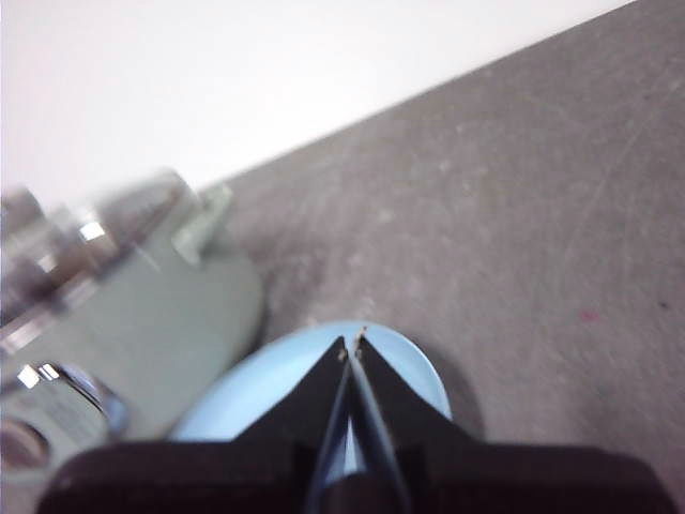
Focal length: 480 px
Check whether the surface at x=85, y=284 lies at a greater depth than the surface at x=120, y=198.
No
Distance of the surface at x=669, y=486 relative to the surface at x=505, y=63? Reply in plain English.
About 0.593 m.
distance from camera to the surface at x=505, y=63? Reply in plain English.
0.661 m.
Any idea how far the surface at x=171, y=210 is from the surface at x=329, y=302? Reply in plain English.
About 0.147 m.
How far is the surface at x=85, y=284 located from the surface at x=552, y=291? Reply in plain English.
approx 0.288 m
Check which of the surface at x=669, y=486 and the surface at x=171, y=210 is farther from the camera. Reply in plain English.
I think the surface at x=171, y=210.
